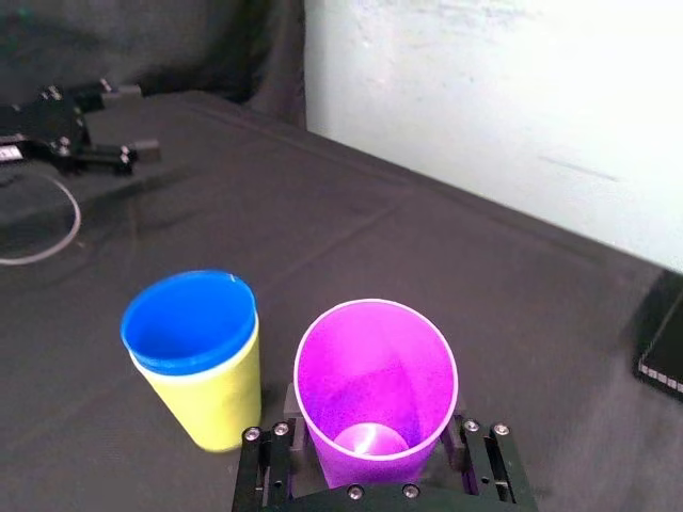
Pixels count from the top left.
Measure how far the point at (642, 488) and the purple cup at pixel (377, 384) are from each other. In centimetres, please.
about 16.6 centimetres
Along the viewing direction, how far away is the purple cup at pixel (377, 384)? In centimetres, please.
about 19.6 centimetres
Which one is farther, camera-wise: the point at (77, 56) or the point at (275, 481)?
the point at (77, 56)
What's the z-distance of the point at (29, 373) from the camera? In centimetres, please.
about 29.2 centimetres
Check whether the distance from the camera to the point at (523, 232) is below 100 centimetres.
yes
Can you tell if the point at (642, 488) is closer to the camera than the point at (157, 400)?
yes
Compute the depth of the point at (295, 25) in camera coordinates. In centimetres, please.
about 83.4 centimetres
